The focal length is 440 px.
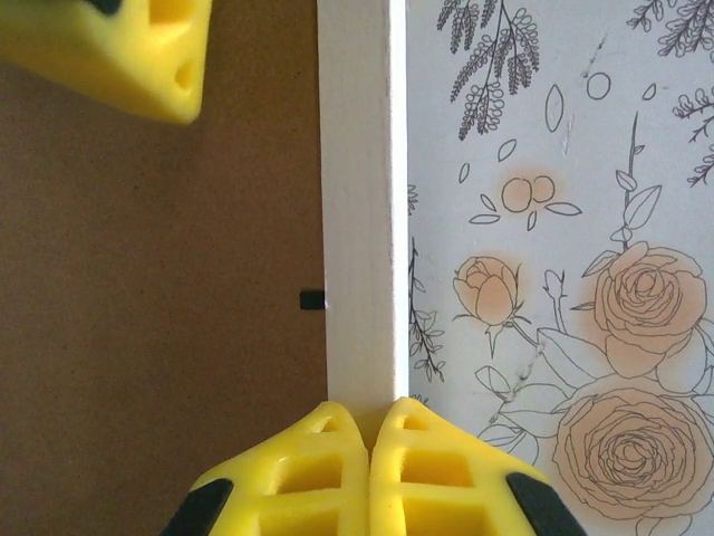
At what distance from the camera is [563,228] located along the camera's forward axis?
0.369 feet

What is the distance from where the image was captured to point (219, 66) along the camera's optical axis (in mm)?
99

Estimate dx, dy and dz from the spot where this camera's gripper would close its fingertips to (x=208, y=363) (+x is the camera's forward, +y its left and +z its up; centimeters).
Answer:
(1.7, 4.1, 1.0)

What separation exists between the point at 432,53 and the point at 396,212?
5.8cm

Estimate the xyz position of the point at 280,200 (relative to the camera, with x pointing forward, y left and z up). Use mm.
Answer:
(102, 19, 16)

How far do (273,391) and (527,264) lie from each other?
0.241 ft

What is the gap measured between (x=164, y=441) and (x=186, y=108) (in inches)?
3.54

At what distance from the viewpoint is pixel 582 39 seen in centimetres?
10.7

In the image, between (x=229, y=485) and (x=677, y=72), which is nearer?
(x=229, y=485)

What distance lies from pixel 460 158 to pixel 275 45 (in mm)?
54

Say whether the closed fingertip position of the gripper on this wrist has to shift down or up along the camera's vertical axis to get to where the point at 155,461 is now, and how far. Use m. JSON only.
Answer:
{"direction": "down", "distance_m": 0.019}

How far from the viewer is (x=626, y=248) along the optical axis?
0.361 feet

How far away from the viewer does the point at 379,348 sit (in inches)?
3.32

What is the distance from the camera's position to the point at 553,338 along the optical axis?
0.12m

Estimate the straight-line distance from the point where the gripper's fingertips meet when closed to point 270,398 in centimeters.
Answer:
2.9

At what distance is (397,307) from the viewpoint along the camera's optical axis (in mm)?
83

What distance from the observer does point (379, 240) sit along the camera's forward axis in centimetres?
8.1

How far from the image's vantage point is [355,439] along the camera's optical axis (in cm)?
7.6

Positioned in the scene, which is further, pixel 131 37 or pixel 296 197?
pixel 296 197

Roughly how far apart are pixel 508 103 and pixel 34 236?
0.433 ft

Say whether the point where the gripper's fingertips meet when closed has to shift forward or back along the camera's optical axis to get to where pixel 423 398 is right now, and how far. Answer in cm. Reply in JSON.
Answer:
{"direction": "forward", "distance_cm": 3.1}

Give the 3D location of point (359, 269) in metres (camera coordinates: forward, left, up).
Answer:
(0.082, 0.000, 0.000)

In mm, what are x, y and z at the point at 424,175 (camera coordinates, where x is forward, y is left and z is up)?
(118, -17, 25)
